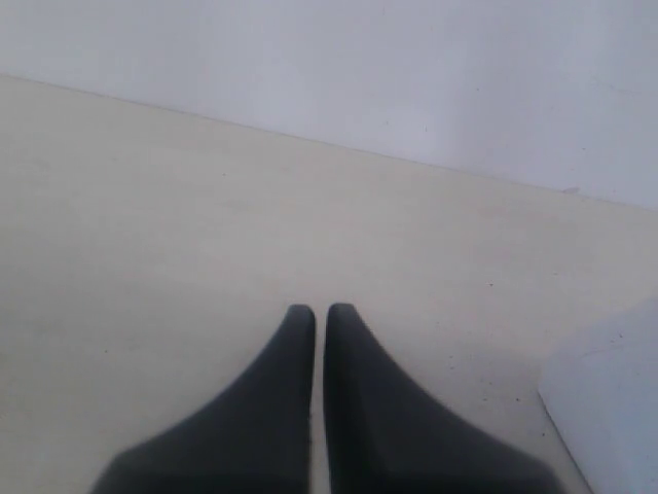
### How far is the pale wall @ [412, 71] from where the picture was taken?
Looks like 60.4 centimetres.

### depth of point [245, 417]
6.8 centimetres, roughly.

### If I'm looking through this camera, how far away is point [241, 186]?
Roughly 50.6 centimetres.

### What's the difference between how far point [550, 278] is and how far point [482, 323] is from the camera?
My estimate is 8.5 centimetres.

### Work out how far point [26, 193] is from the camera's viewpoint.
I'd say 42.0 centimetres.

### How far away from the viewer does point [594, 89] sit?
Depth: 60.9 centimetres.

### At what distance from the camera does point [151, 380] appear?
Somewhere near 28.6 centimetres.

